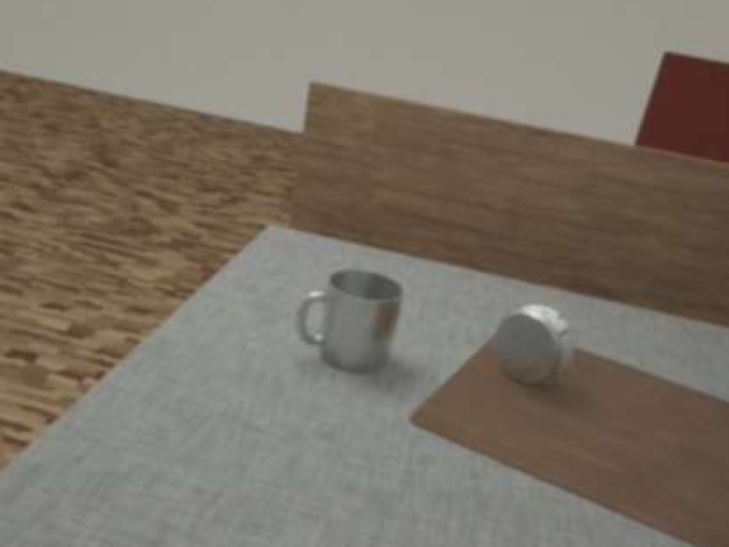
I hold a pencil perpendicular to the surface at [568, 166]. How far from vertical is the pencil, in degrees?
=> 90
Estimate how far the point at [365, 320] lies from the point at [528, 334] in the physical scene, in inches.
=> 7.1
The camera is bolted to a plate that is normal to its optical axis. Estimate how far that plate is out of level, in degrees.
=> 69
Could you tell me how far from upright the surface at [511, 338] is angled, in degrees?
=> 0
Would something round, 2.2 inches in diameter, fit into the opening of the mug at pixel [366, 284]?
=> yes
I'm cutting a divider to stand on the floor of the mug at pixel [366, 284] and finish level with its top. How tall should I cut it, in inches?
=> 3.1
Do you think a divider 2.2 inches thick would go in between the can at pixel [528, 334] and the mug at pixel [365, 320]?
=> yes
